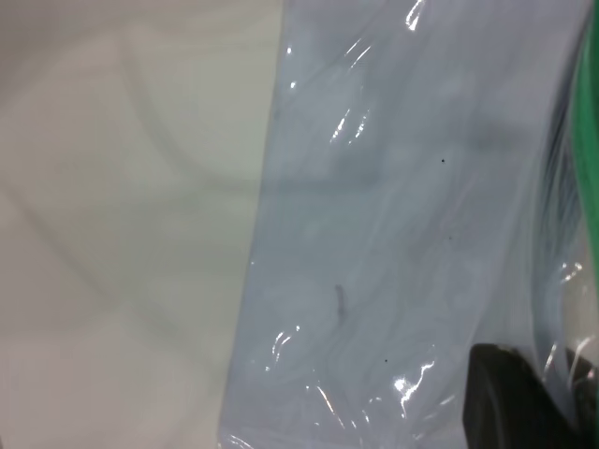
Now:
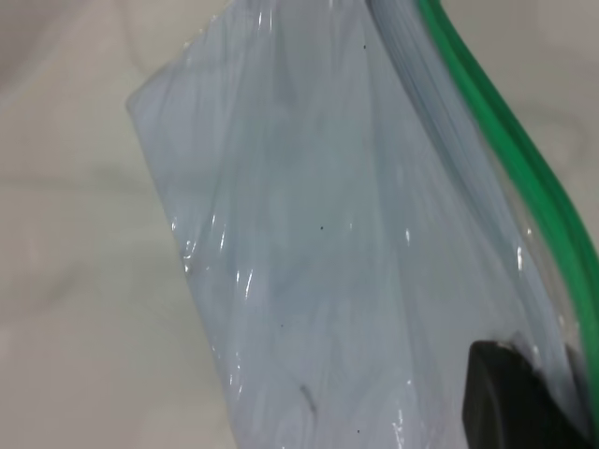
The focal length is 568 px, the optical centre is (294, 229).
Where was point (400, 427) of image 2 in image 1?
out of view
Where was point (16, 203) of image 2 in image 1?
[61, 193]
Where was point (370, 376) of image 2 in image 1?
out of view
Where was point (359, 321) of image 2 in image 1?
hidden
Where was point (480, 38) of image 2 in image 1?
out of view
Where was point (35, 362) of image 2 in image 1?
[75, 385]
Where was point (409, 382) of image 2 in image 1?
out of view
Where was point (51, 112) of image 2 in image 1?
[108, 92]
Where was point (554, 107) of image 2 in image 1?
out of view
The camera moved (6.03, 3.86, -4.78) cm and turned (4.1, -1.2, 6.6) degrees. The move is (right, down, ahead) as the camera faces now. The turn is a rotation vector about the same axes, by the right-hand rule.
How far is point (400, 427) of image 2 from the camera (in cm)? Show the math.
In image 1: out of view, so can't triangulate
Estimated depth ≈ 27.3 cm
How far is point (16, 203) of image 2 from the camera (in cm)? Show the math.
In image 1: (61, 193)
Lens distortion: small
Without the rotation = (61, 193) rotated by (-4.1, 1.2, -6.6) degrees = (75, 260)
Parallax in x = 75 - 16 = 59 px
Pixels from centre = 75 - 294 = -219 px
Depth = (focal length × move right - pixels from centre × move ahead) / parallax = (568 × 6.03 - (-219) × (-4.78)) / 59 = (3425.04 - 1046.82) / 59 = 2378.22 / 59 = 40.3 cm
